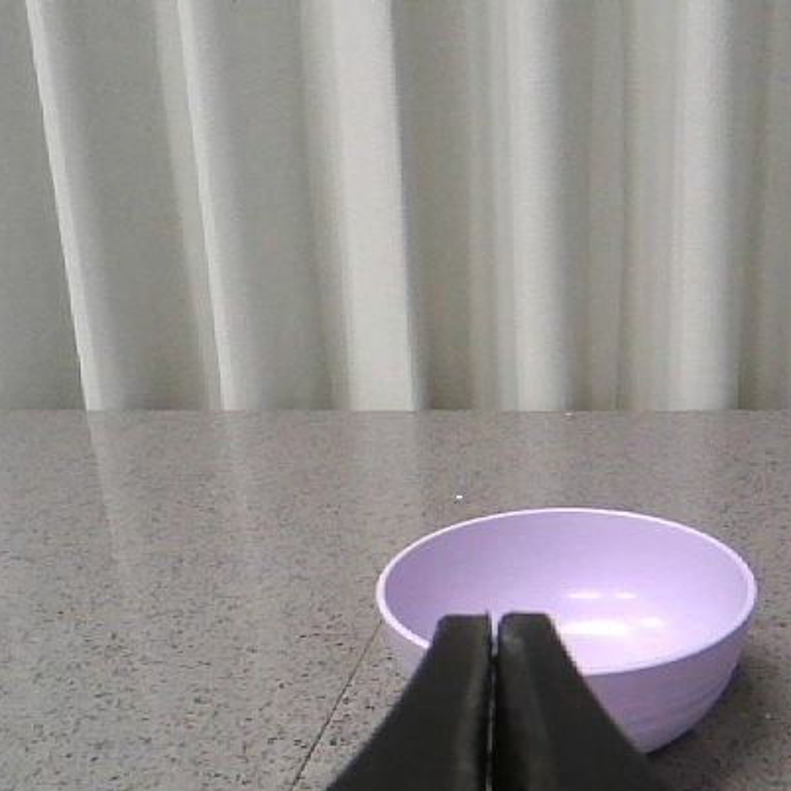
On which side, left or right, of the fingers is the bowl at <648, 601>?
Answer:
Right.
How far forward, along the gripper's axis, is the bowl at <648, 601> from the tips of the jaws? No need to be exact. Say it as you would aloud.
Answer:
Twenty-four centimetres.
